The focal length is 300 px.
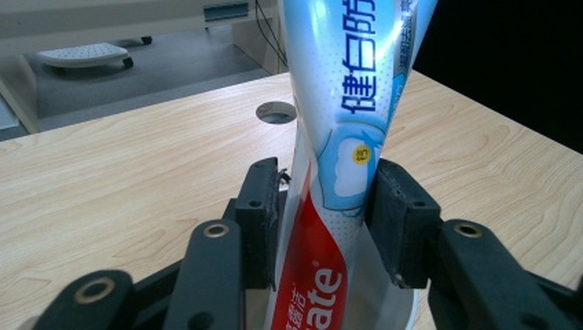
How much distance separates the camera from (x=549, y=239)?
23.7cm

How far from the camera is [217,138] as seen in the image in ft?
1.036

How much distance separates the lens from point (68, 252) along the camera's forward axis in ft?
0.690

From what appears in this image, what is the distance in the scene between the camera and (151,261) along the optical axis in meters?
0.208

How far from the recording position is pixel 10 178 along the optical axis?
0.258 metres

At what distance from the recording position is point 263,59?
5.897 ft

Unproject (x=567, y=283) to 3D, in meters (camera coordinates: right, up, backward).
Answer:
(0.195, -0.084, -0.210)

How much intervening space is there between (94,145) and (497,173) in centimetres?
40.2

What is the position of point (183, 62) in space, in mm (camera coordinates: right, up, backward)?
(-672, 638, -1845)

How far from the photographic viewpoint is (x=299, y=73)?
80 millimetres

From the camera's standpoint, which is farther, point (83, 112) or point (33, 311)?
point (83, 112)

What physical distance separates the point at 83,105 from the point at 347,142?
1743 millimetres

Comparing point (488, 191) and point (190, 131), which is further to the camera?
point (190, 131)

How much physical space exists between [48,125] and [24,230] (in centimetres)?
143.2

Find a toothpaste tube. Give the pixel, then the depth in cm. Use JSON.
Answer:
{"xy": [344, 138], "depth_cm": 8.2}

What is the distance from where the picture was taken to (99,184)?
259 millimetres

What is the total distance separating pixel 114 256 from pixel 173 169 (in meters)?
0.092

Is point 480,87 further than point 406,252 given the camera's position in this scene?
Yes
